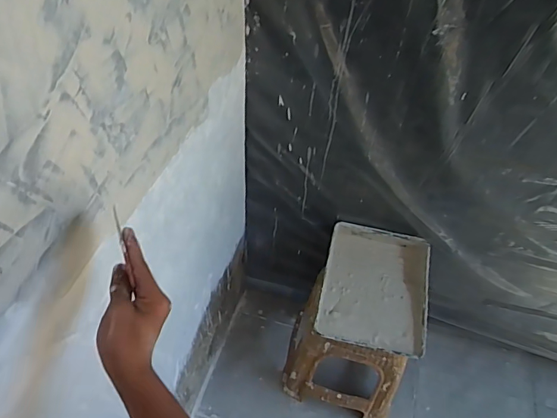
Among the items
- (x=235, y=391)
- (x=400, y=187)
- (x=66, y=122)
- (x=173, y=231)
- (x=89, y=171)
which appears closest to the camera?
(x=66, y=122)

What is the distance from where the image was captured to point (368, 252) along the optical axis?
3.928 ft

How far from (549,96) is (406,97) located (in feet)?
0.845

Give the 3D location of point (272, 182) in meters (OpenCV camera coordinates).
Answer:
(-0.018, -0.072, 1.192)

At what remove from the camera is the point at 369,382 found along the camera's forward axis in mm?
1386

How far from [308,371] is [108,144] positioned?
973mm

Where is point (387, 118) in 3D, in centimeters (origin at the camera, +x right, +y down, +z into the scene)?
(23.9, -19.8, 95.2)

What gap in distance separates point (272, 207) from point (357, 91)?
46.3cm

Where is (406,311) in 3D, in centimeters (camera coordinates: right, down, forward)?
(32.5, 26.5, 109.3)

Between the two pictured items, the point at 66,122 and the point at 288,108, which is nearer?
the point at 66,122

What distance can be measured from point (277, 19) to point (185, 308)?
0.663 meters

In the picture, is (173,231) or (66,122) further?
(173,231)

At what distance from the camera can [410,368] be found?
55.85 inches

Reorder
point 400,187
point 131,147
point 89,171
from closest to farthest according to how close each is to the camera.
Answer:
point 89,171 < point 131,147 < point 400,187

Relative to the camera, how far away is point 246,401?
1.371 meters

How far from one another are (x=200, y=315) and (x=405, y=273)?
573mm

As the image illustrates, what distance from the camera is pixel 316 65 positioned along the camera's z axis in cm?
89.1

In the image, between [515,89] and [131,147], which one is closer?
[131,147]

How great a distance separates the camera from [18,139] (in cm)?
38.2

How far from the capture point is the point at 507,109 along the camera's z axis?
867mm

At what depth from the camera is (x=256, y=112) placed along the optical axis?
40.48 inches

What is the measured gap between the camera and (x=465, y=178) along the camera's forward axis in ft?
3.348

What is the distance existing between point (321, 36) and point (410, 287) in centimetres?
68.7
